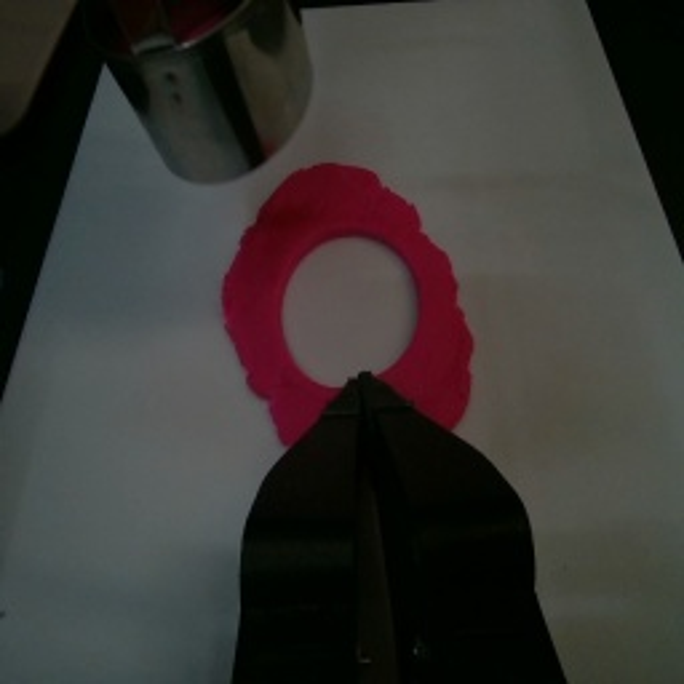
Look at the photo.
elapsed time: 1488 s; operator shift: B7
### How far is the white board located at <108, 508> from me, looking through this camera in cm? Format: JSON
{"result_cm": 14.4}

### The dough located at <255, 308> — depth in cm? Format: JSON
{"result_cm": 16.3}

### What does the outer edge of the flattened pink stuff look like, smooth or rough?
Its outer edge is rough and wavy, with small cracks and bumps.

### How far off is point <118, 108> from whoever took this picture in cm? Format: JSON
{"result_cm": 21.0}

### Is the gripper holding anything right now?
No, its dark fingers are closed at the tips with nothing visible between them.

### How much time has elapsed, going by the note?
The elapsed time is 1488 s.

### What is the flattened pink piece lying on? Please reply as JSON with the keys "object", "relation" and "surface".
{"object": "flattened pink piece", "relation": "on", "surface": "white sheet or board"}

